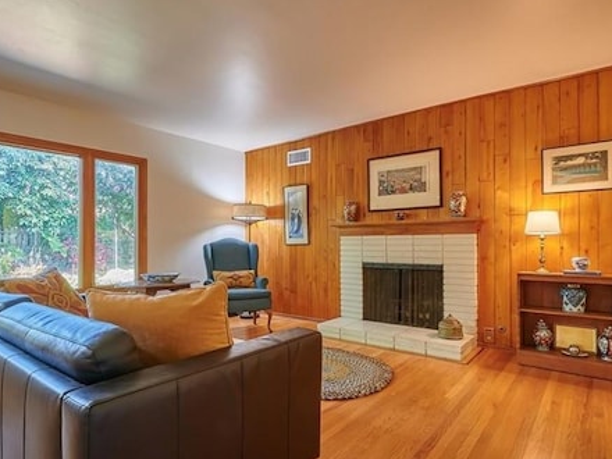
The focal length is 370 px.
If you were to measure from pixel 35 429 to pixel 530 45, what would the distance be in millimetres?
3442

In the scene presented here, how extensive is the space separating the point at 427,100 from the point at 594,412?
290 centimetres

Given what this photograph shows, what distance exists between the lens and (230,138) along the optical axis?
5.03 meters

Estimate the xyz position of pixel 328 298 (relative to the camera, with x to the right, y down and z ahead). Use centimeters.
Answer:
(29, 88, 473)

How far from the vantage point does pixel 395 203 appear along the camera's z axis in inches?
166

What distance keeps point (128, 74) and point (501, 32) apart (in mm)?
2795

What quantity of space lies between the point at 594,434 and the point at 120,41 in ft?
12.3

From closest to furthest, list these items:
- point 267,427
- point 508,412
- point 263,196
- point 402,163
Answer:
1. point 267,427
2. point 508,412
3. point 402,163
4. point 263,196

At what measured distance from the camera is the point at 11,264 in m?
3.46

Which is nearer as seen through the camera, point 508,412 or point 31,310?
point 31,310

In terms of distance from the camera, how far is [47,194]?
3.74 meters

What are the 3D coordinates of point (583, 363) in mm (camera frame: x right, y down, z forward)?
(2132, 1037, 2860)

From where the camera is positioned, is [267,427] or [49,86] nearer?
[267,427]

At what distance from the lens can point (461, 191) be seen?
3781 mm

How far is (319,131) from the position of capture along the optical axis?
478 cm

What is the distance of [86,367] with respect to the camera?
0.99 m

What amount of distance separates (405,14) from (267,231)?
3596 mm

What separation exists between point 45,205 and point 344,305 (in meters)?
3.35

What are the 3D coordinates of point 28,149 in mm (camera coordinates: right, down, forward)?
(-2671, -762, 3611)

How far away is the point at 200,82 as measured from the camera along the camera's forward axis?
3271 mm

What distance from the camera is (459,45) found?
107 inches

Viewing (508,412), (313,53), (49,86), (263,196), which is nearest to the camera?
(508,412)

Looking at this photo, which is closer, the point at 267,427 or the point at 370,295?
the point at 267,427
